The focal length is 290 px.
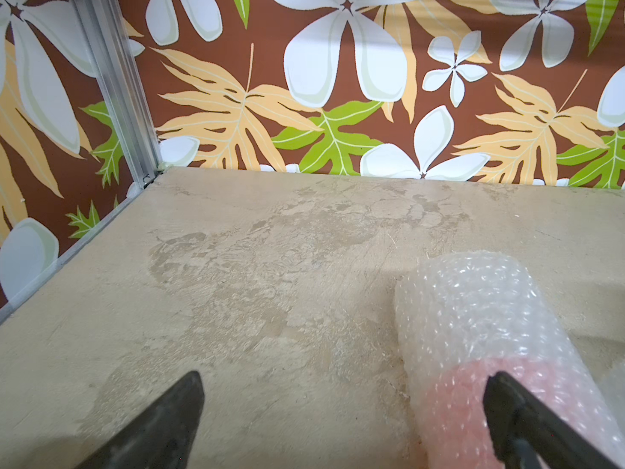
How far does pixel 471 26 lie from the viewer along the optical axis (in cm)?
37.4

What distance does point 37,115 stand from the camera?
348 millimetres

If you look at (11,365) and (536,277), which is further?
(536,277)

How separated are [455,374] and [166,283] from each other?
0.840ft

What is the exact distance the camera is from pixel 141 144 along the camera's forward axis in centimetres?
48.1

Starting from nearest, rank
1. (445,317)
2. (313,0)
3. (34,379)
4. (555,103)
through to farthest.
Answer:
(445,317) → (34,379) → (313,0) → (555,103)

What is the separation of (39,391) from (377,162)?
0.462m

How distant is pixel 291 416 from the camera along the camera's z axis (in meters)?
0.197

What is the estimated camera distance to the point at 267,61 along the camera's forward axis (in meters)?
0.426

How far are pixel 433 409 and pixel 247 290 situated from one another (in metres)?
0.188

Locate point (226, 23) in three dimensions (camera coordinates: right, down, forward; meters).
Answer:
(-0.116, -0.271, 0.405)

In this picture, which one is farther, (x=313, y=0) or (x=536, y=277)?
(x=313, y=0)

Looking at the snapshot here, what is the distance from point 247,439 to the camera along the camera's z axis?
7.41 inches

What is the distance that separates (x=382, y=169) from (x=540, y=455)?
1.549ft

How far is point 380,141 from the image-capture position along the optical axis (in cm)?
47.7

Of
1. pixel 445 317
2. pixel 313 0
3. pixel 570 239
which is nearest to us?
pixel 445 317

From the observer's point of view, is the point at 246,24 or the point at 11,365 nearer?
the point at 11,365

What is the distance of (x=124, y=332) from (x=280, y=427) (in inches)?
5.78

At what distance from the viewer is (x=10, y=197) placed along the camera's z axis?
328mm

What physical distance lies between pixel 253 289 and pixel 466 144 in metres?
0.418

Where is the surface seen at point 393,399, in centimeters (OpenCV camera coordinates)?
(5.8, 10.9, 20.0)

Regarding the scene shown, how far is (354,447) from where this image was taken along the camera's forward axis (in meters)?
0.181

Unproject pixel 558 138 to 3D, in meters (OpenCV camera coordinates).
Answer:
(0.424, -0.155, 0.445)
